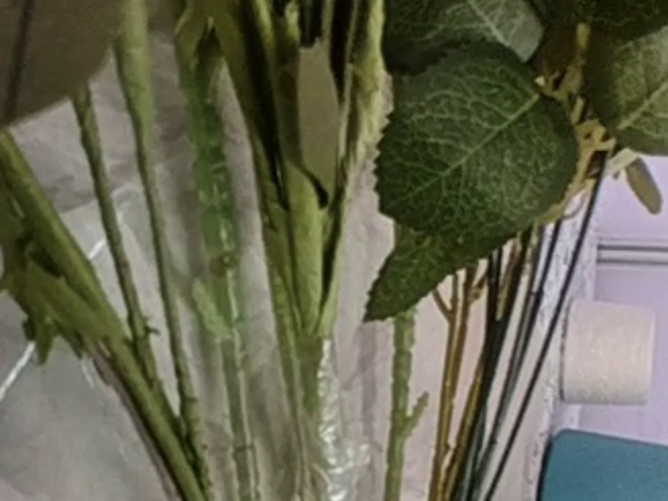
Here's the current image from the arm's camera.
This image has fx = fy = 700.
Estimate how far the surface at (92, 235) lies from the surface at (139, 459) in the physical scene. The distance from the surface at (139, 459) to the surface at (92, 235) is 4.3 centimeters.
In this image, which is closer: the surface at (396, 198) or the surface at (292, 235)? Of the surface at (396, 198) and the surface at (292, 235), the lower depth value goes to the surface at (292, 235).
Is the surface at (587, 49) nearer to the camera than the surface at (1, 168), or the other way round? Weighing the surface at (1, 168) against the surface at (587, 49) for camera distance, the nearer is the surface at (1, 168).
